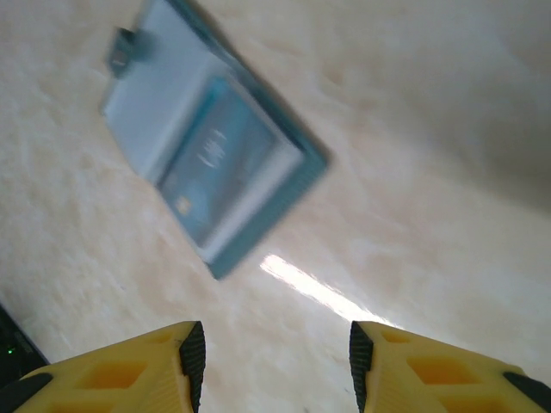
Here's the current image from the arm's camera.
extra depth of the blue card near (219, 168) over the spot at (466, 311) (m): 0.046
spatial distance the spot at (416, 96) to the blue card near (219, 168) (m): 0.103
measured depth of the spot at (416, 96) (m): 0.138
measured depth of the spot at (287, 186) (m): 0.168
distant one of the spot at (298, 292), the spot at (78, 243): spot at (78, 243)
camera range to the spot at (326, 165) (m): 0.165
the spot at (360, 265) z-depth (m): 0.163
